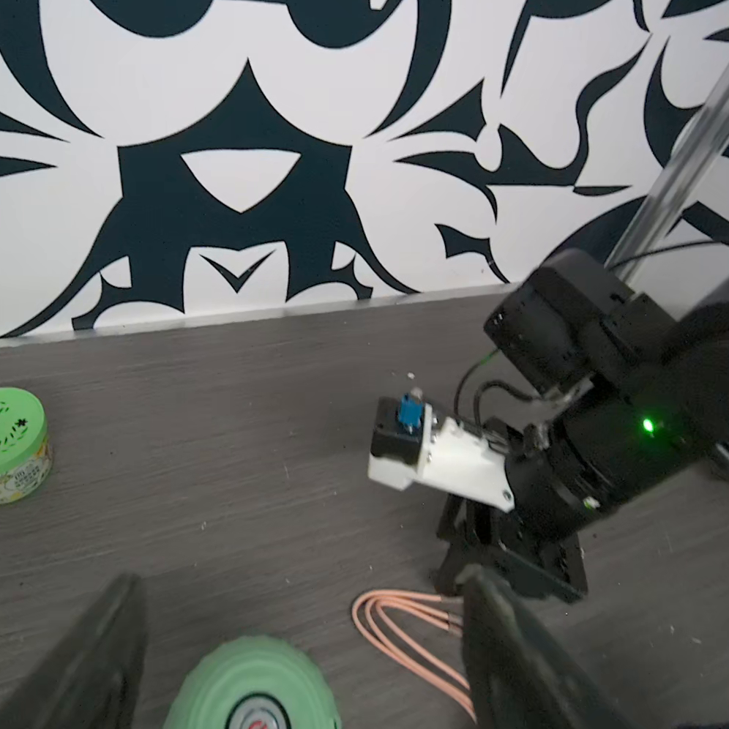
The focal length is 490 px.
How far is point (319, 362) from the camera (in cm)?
53.6
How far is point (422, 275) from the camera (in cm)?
66.5
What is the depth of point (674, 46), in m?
0.56
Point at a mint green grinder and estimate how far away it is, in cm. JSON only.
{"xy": [255, 719], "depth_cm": 21.3}
